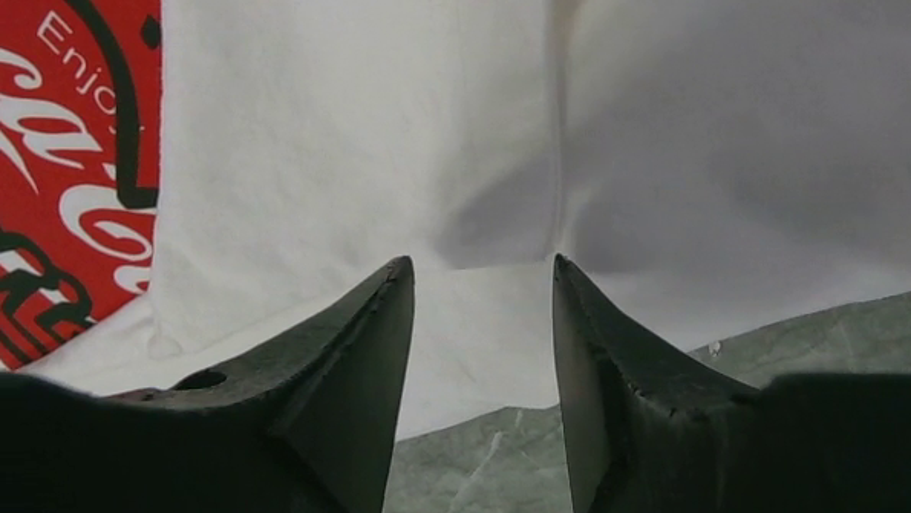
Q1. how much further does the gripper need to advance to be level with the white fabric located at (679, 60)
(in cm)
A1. 2.5 centimetres

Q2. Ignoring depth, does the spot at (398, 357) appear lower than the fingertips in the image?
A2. yes

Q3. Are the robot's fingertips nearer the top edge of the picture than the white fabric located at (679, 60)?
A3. no

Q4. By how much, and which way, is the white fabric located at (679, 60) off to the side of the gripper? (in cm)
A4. 4.4 centimetres right

